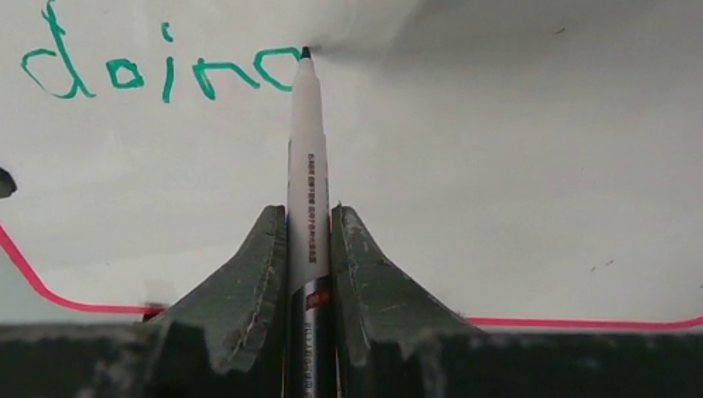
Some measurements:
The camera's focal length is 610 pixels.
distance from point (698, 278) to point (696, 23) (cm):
15.7
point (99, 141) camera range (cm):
21.9
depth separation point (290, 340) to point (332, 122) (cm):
9.9
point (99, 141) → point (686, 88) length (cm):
20.1
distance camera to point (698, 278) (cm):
29.0
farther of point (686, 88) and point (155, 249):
point (155, 249)
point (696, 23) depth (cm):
17.4
